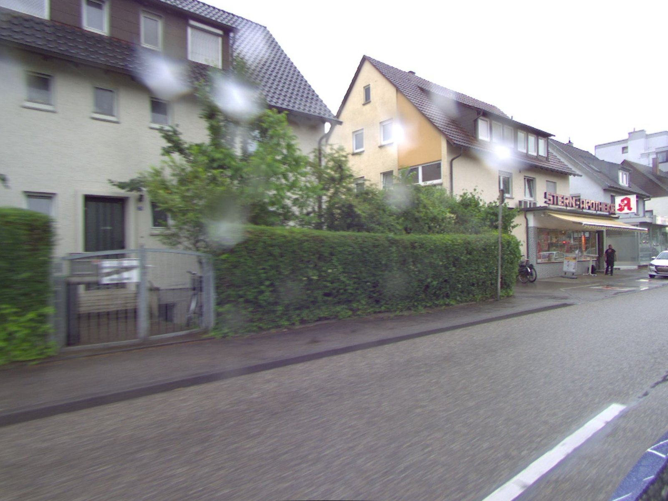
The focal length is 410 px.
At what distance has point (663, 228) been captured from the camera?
3284cm

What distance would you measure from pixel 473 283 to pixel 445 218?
7.37 feet

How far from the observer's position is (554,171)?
2557cm

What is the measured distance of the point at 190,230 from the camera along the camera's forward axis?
23.7 feet

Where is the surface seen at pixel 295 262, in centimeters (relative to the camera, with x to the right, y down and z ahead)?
(-68, 20, 734)

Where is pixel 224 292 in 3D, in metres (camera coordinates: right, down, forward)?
(-1.75, 0.65, 6.60)

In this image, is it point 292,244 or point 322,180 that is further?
point 322,180

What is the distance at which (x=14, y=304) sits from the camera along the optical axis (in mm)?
4856

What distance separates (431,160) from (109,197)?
46.3 feet

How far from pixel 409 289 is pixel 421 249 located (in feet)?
3.03

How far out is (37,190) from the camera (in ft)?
30.2

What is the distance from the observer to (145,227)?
35.0ft

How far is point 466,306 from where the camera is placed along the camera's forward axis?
415 inches

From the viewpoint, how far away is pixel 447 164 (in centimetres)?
1887

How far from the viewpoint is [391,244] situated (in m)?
9.00

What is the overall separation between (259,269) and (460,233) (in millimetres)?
6550

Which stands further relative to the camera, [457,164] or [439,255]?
[457,164]

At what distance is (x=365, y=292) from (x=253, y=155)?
11.4 feet

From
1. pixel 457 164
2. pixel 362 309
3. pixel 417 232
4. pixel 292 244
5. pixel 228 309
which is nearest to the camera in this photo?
pixel 228 309

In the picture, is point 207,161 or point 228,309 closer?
point 228,309

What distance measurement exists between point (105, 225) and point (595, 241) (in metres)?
25.6

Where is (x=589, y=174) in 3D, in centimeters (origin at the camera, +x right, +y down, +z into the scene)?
(1954, -562, 3194)

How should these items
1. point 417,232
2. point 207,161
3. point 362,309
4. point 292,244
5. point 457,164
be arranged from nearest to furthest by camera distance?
point 292,244, point 362,309, point 207,161, point 417,232, point 457,164
